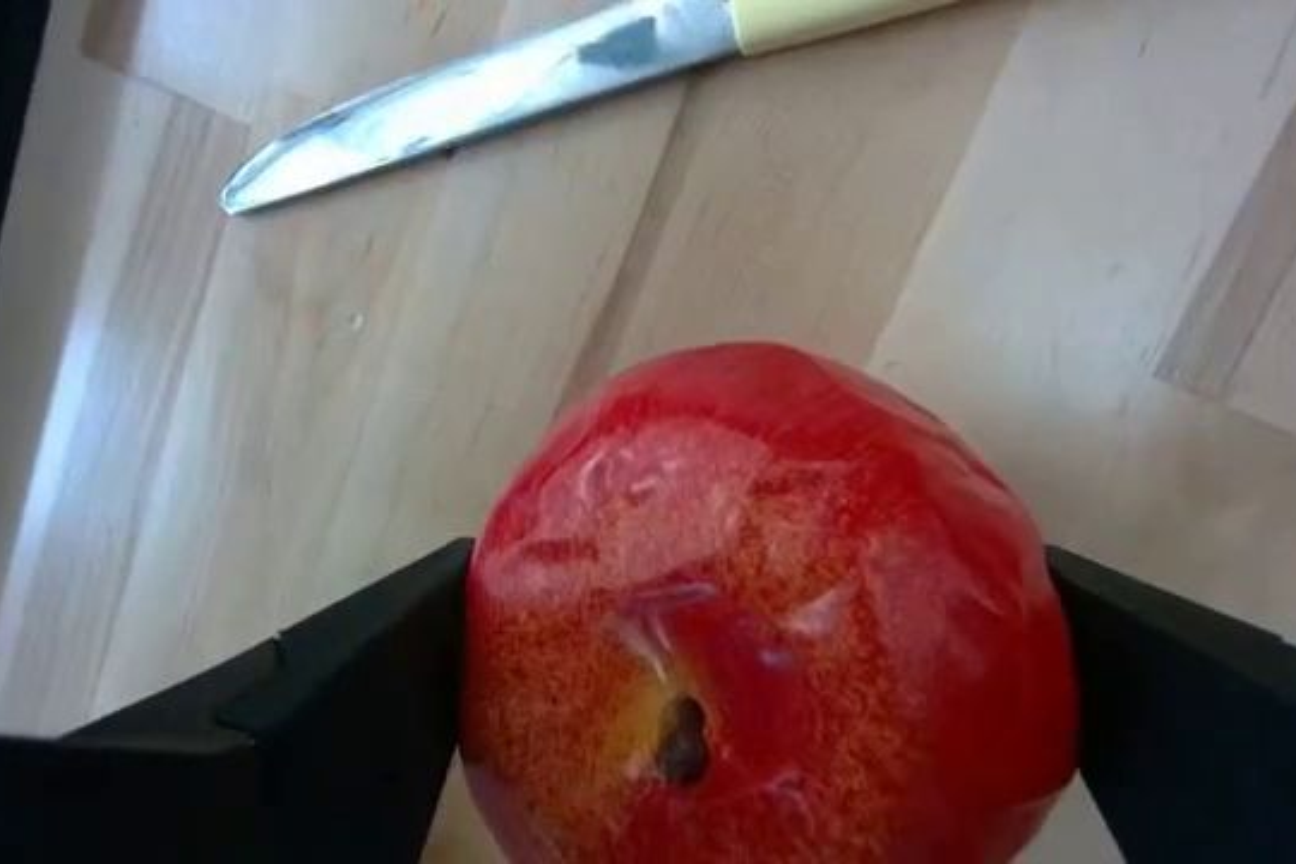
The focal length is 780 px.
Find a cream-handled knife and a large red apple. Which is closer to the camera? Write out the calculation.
Cream-handled knife: at (654, 37), depth ≈ 13.4 cm
Large red apple: at (769, 687), depth ≈ 7.6 cm
Compare the depths: 7.6 < 13.4
Answer: large red apple
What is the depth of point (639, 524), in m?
0.083
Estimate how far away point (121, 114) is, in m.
0.160
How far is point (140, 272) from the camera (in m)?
0.164
